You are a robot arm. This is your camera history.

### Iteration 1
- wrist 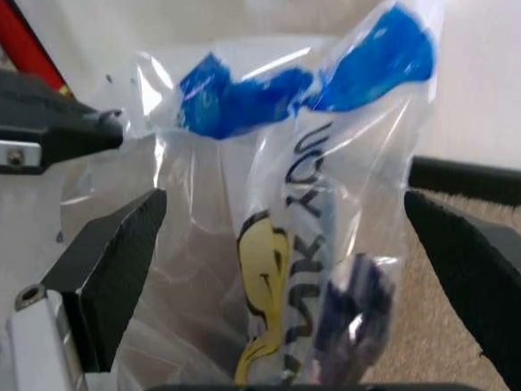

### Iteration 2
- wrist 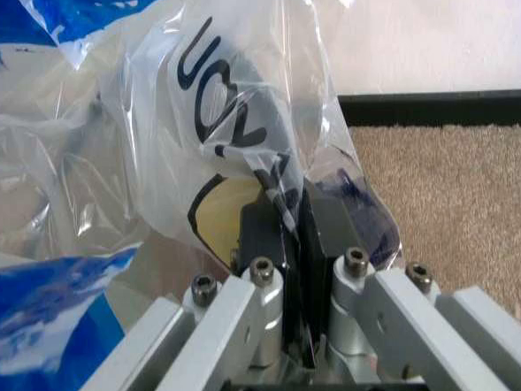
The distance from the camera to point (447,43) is 36.5 cm.
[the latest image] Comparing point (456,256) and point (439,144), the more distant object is point (439,144).
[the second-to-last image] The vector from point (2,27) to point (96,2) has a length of 29.5 cm.
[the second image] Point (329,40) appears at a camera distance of 39.7 cm.
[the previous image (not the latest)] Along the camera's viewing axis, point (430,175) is 44.9 cm out.
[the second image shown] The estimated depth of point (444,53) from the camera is 37.4 cm.
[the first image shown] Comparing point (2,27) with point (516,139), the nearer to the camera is point (516,139).
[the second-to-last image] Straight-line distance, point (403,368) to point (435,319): 7.1 cm.
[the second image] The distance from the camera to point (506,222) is 38.8 cm.
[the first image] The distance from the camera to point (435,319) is 39.2 cm.
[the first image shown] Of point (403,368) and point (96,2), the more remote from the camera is point (96,2).
